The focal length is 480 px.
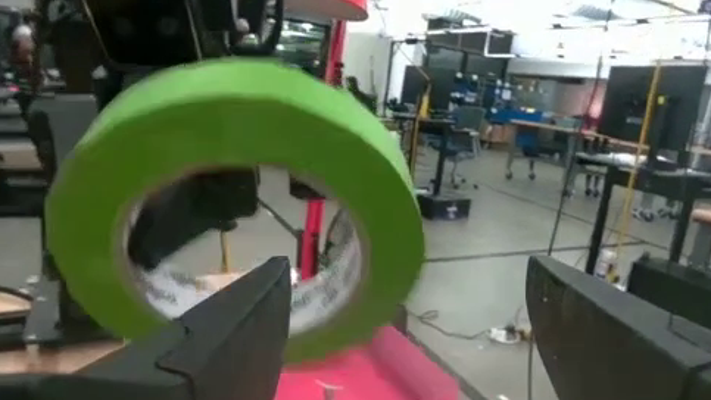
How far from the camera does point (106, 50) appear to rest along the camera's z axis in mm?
215

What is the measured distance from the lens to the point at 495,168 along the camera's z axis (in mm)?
5799

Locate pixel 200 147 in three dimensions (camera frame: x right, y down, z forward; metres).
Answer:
(-0.041, -0.014, 0.128)

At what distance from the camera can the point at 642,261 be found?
7.095 feet

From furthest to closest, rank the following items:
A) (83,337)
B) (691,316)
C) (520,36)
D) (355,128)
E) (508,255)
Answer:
1. (520,36)
2. (508,255)
3. (691,316)
4. (83,337)
5. (355,128)

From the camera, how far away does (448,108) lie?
4630mm

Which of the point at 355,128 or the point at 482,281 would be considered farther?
the point at 482,281

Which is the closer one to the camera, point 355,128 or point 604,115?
point 355,128

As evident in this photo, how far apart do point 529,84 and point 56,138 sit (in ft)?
18.19

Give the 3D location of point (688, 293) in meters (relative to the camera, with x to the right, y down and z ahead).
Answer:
(1.429, 0.401, 1.993)

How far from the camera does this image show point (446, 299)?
2906 millimetres

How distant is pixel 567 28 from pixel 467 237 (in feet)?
8.62

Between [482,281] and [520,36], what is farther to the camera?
[520,36]

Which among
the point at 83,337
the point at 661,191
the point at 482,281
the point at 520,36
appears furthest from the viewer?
the point at 520,36

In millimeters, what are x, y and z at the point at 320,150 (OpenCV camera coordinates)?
(-10, -14, 133)

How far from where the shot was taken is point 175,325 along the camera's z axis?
68 millimetres

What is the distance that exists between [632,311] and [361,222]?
83 mm

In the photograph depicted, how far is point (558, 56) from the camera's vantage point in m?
5.08

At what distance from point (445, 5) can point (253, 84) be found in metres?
5.35

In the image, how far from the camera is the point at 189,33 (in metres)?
0.21

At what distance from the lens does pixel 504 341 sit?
8.169 feet

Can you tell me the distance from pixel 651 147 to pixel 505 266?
4.854 feet

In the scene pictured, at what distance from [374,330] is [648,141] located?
8.532 ft
